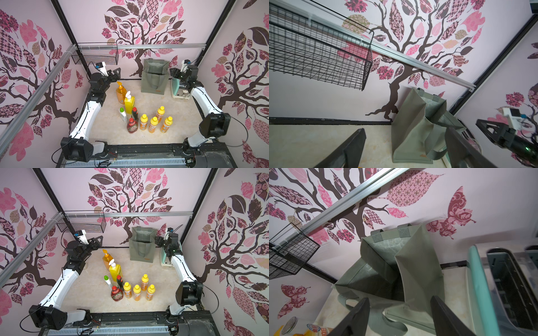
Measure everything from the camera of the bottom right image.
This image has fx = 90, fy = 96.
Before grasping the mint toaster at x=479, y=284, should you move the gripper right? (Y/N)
Y

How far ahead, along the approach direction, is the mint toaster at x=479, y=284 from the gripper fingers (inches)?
3.4 inches forward.

